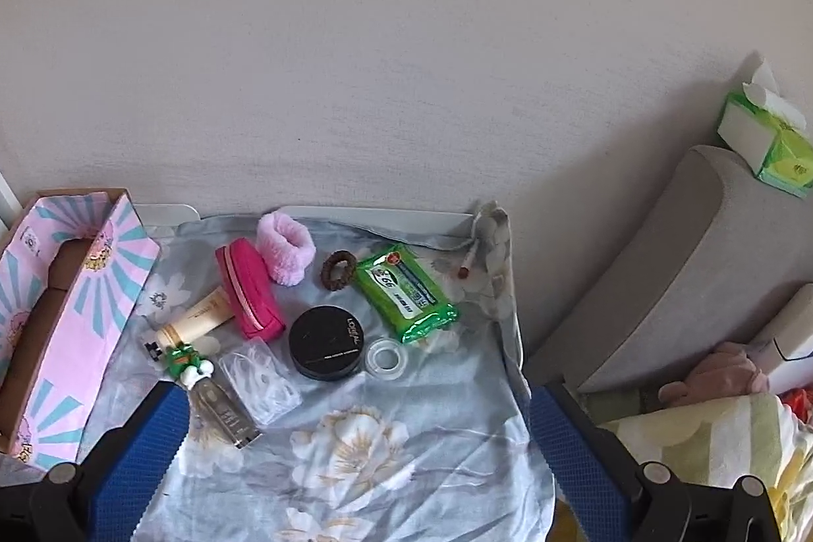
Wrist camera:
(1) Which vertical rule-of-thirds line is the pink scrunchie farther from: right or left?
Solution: right
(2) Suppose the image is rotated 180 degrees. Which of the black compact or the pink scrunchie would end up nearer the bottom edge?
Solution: the pink scrunchie
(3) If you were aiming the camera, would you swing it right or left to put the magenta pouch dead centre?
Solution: left
